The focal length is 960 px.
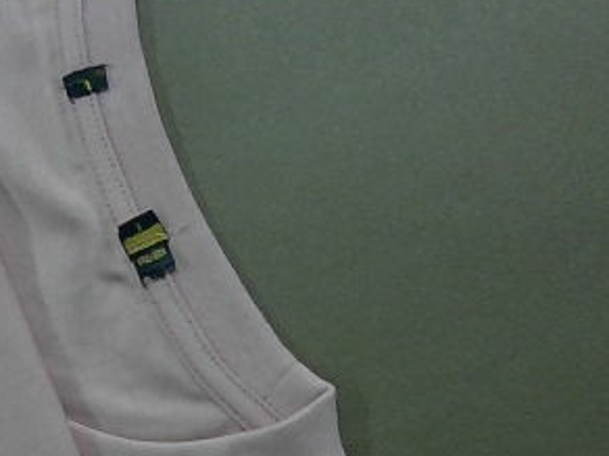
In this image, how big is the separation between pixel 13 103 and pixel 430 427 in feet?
0.49

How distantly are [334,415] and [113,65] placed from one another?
4.56 inches

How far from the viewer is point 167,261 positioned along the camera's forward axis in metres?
0.27

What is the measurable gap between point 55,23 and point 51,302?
0.08 meters

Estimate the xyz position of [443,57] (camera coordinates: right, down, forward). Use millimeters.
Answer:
(36, -44, 265)

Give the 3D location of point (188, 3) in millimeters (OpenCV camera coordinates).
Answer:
(-33, -63, 276)

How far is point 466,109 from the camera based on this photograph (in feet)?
0.86

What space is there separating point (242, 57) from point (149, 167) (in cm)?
4.0

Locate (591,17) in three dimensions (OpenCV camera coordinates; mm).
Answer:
(72, -53, 262)

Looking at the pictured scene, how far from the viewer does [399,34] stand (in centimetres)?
26.7

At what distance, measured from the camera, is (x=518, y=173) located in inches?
10.14

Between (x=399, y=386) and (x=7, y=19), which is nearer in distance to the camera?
(x=399, y=386)

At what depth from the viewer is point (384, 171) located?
26.2 cm

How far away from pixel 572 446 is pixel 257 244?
3.76 inches

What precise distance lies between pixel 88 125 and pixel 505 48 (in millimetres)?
114

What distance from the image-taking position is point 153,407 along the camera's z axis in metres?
0.26

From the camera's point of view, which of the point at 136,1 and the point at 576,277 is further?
the point at 136,1

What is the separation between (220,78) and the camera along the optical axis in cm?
27.1

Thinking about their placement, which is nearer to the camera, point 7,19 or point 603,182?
point 603,182

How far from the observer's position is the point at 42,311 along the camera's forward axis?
0.27 metres

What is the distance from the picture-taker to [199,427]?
257 millimetres
